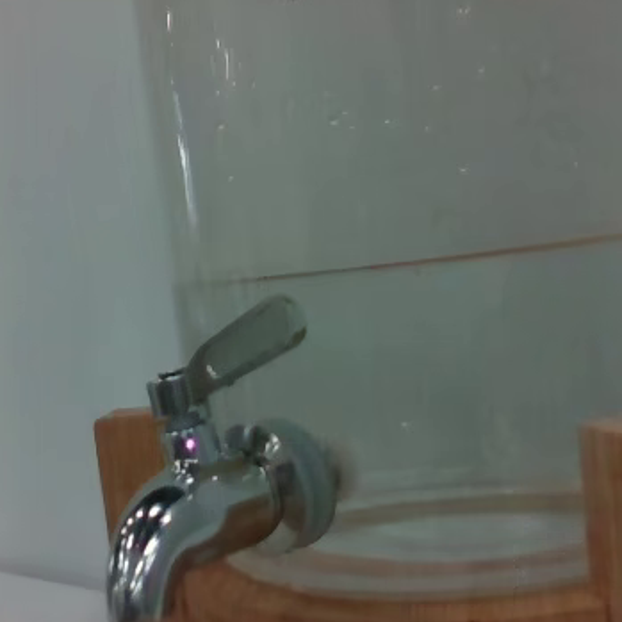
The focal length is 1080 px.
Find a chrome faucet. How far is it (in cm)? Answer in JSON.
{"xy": [198, 517], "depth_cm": 24.3}
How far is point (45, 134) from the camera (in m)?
0.593
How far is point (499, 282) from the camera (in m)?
0.254
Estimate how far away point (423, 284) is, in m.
0.251
